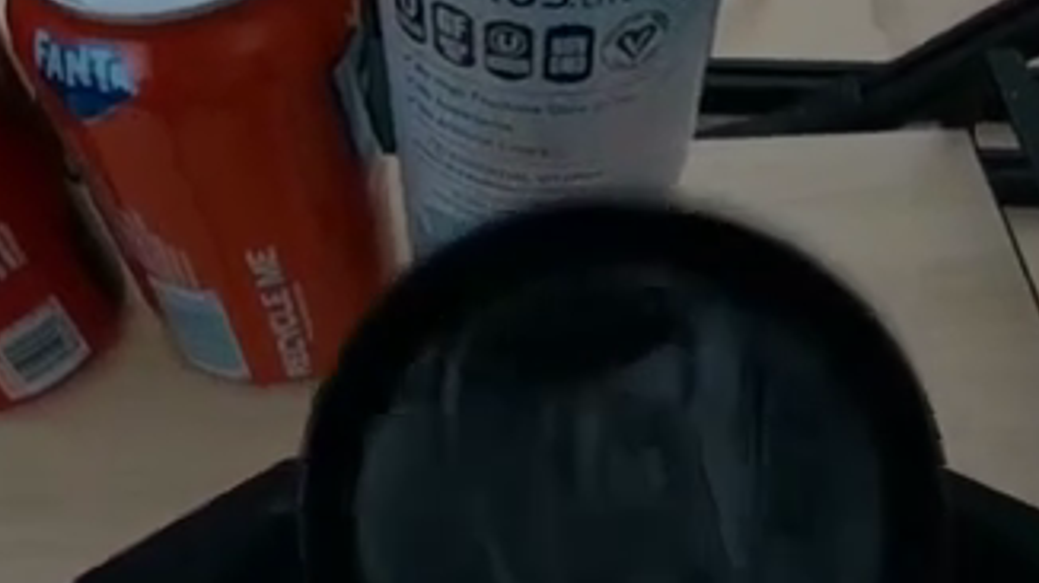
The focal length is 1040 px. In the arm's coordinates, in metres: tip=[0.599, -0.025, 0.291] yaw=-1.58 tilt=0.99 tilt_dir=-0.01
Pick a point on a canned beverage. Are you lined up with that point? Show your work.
Canned beverage: at (613, 485)
Going straight down, the gripper lands at: (618, 514)
Offset right in the image ≈ -0.002 m
Offset up in the image ≈ -0.007 m, after correcting for the viewing angle (in raw pixels, the point is above the landing spot)
Image right, in the arm's axes = (cos(yaw), sin(yaw)) = (cos(-1.58), sin(-1.58)) = (-0.009, -1.000)
Image up, in the arm's axes = (-sin(yaw), cos(yaw)) = (1.000, -0.009)
Move = offset right × image right + offset up × image up = -0.002 × (-0.009, -1.000) + (-0.007) × (1.000, -0.009) = (-0.007, 0.002) m
New position = tip + move = (0.599, -0.025) + (-0.007, 0.002) = (0.592, -0.023) m
Distance to move = √((-0.007)² + 0.002²) = 0.007 m
Lined up (within 0.02 m)? 0.007 < 0.02, so yes
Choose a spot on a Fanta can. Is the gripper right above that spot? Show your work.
Fanta can: at (215, 71)
Going straight down, the gripper lands at: (618, 514)
Offset right in the image ≈ -0.063 m
Offset up in the image ≈ 0.092 m
Image right, in the arm's axes = (cos(yaw), sin(yaw)) = (cos(-1.58), sin(-1.58)) = (-0.009, -1.000)
Image up, in the arm's axes = (-sin(yaw), cos(yaw)) = (1.000, -0.009)
Move = offset right × image right + offset up × image up = -0.063 × (-0.009, -1.000) + 0.092 × (1.000, -0.009) = (0.093, 0.062) m
New position = tip + move = (0.599, -0.025) + (0.093, 0.062) = (0.692, 0.037) m
Distance to move = √(0.093² + 0.062²) = 0.112 m
Lined up (within 0.02 m)? 0.112 ≥ 0.02, so no
